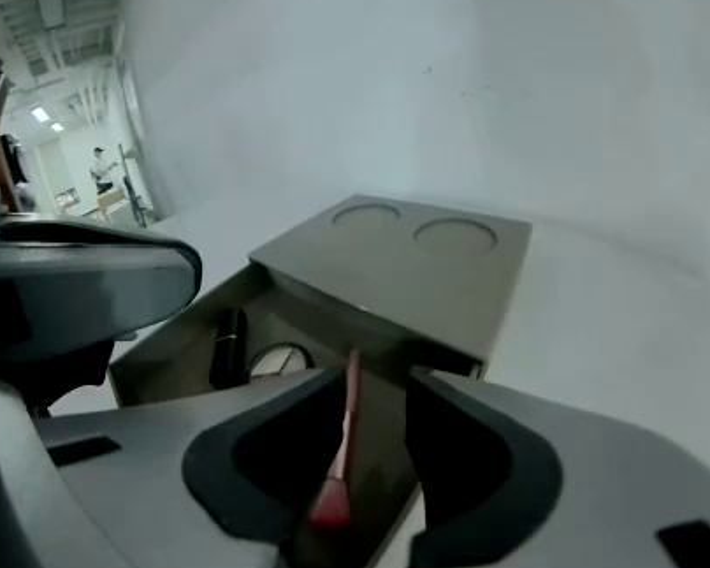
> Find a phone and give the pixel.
I don't see any phone in this image.
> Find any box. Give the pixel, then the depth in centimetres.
(x=406, y=268), 21.4 cm
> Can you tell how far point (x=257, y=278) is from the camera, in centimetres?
I'd estimate 27.4 cm.
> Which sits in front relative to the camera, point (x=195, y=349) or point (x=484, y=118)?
Point (x=195, y=349).
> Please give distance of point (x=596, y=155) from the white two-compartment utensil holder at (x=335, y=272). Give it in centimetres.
The camera can't see the white two-compartment utensil holder from here.
